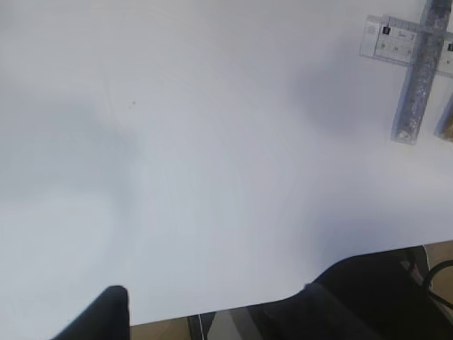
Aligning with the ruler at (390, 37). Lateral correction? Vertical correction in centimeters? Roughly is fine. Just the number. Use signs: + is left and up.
-13, 7
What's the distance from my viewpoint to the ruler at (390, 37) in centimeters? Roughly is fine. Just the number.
33
